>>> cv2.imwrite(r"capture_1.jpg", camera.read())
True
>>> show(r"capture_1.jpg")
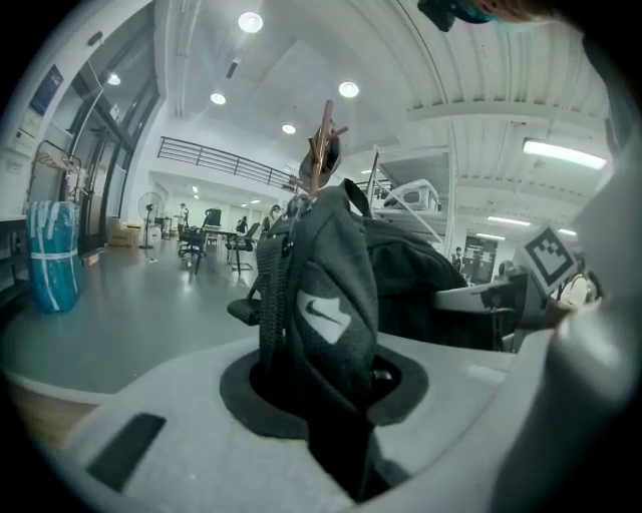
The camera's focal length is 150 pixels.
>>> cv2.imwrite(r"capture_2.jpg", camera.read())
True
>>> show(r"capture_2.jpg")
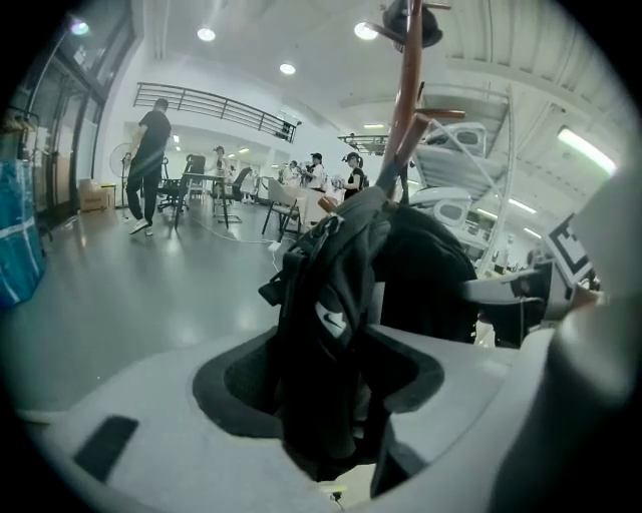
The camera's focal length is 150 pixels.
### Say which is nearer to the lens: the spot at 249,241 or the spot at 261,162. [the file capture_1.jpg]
The spot at 249,241 is closest.

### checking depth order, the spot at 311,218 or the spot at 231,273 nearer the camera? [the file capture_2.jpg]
It looks like the spot at 231,273 is nearer.

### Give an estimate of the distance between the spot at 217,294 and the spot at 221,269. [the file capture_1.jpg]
Somewhere around 107 cm.

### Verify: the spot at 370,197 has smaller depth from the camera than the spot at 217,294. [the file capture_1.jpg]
Yes

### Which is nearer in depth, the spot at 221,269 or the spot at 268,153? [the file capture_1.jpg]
The spot at 221,269, I think.

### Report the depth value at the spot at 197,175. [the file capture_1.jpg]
394 cm.

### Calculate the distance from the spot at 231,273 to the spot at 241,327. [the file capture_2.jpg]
Straight line: 57 cm.

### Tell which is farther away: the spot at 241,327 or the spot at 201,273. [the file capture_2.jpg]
The spot at 201,273 is more distant.

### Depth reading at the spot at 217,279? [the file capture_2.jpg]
Roughly 108 cm from the viewpoint.

